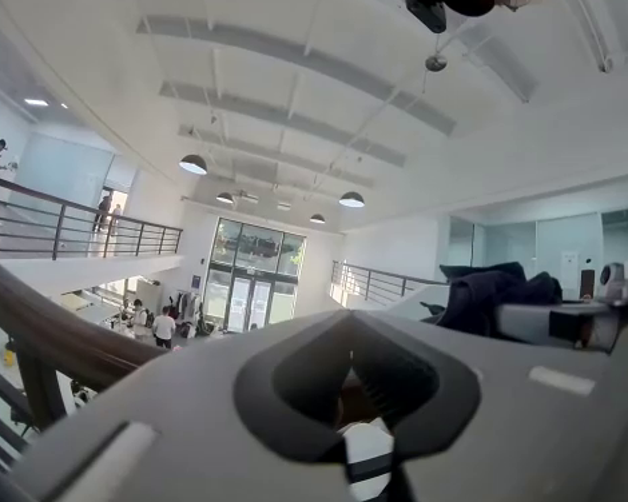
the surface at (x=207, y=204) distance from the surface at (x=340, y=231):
4.5 meters
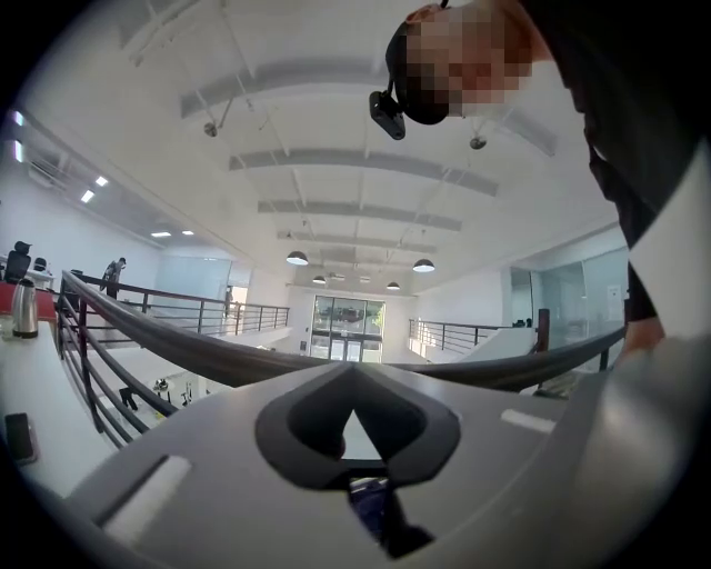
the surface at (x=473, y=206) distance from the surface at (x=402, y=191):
1.7 meters
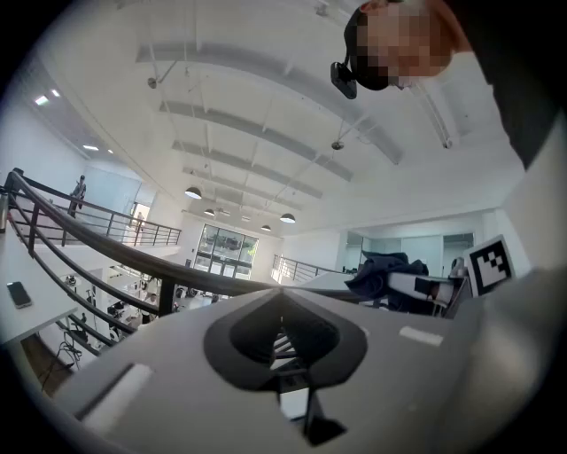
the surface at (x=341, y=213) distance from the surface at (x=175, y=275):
3.9 meters
